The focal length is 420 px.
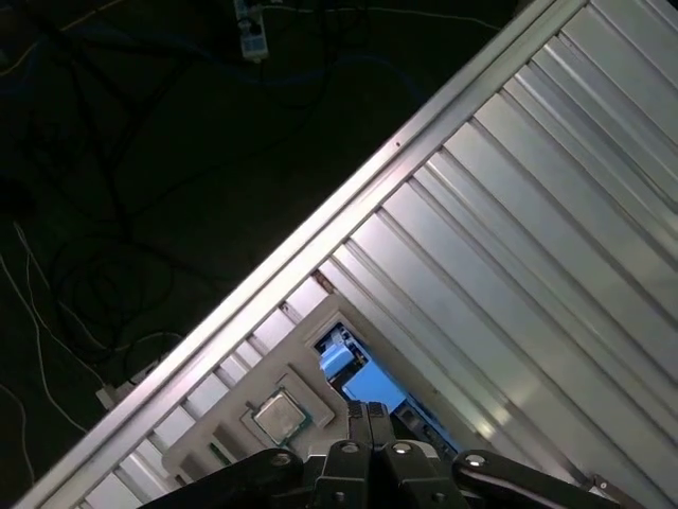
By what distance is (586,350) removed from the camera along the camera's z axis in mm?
374

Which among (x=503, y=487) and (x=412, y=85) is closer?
(x=503, y=487)

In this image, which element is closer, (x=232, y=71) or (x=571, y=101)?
(x=571, y=101)

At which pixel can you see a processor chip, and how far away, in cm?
(278, 417), 34.2 cm

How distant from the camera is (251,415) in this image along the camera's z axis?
0.344 metres

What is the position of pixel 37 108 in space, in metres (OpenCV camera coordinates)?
(-0.861, -0.433, 1.183)

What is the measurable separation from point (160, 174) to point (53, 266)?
40.0 centimetres

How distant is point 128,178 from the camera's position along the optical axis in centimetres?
118.7

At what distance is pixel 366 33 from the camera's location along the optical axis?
4.072 feet

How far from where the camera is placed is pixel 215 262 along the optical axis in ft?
3.895

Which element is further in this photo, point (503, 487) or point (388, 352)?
point (388, 352)

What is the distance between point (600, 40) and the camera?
390 millimetres

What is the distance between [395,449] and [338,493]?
0.089 ft

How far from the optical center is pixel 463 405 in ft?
1.206

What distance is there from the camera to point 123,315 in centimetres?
117.6

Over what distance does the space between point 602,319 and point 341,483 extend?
37.2 centimetres

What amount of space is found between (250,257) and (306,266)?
2.790 ft

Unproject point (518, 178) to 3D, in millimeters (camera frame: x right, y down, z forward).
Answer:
(164, -74, 381)
